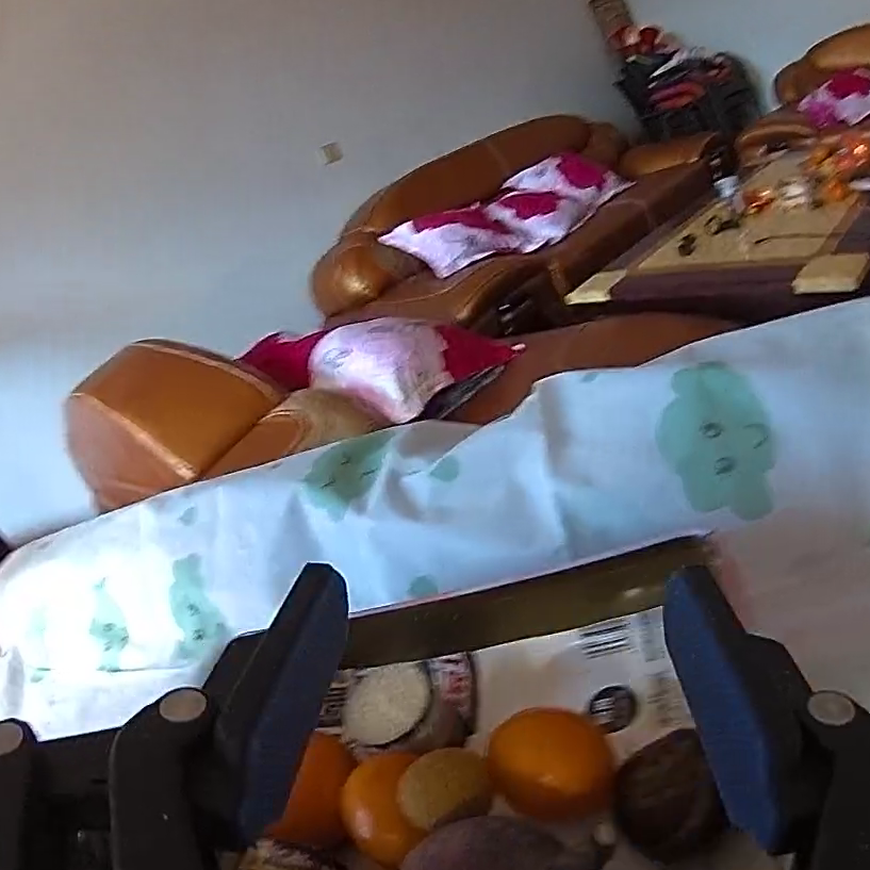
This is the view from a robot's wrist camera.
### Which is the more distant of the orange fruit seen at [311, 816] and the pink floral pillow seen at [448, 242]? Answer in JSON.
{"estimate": "pink floral pillow"}

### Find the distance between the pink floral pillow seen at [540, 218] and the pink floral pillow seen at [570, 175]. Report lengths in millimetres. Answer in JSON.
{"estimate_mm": 498}

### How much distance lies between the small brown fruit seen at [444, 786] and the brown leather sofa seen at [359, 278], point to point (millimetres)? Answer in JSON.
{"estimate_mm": 2485}

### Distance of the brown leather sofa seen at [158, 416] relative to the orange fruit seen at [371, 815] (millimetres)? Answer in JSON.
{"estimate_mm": 1224}

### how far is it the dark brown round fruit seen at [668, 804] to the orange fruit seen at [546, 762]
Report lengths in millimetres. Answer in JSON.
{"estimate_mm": 37}

